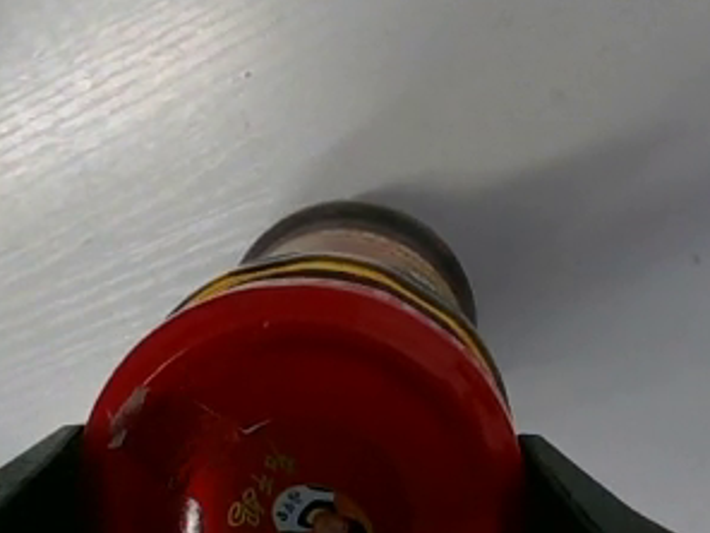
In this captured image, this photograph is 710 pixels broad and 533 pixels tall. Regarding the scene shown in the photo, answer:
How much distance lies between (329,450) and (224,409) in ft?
0.050

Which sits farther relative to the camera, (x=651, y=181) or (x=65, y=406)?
(x=65, y=406)

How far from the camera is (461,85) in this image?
0.871 feet

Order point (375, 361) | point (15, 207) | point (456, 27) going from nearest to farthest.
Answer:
1. point (375, 361)
2. point (456, 27)
3. point (15, 207)

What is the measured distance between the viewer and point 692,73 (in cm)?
25.9

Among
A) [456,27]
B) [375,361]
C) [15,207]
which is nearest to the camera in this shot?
[375,361]

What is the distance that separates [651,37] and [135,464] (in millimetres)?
193

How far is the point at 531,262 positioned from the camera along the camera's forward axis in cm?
27.4

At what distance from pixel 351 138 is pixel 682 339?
113 millimetres

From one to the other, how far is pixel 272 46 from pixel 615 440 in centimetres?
15.3

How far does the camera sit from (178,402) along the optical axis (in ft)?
0.417

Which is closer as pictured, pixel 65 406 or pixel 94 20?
pixel 94 20

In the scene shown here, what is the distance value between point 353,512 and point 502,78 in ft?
0.550

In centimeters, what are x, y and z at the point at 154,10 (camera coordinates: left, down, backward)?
(5.6, -7.2, -26.9)

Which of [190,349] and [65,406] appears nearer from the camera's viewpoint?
[190,349]

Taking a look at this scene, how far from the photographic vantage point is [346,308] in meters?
0.127

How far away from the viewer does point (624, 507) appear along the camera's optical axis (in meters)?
0.105

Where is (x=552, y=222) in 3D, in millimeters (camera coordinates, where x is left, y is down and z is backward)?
(-56, -12, -271)

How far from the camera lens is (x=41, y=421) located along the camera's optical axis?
0.297 metres

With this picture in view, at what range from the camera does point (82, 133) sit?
27.7cm

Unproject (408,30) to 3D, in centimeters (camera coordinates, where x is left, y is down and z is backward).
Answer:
(-1.5, -6.5, -26.4)

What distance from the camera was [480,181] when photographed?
270 millimetres

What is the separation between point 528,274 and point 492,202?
24 mm
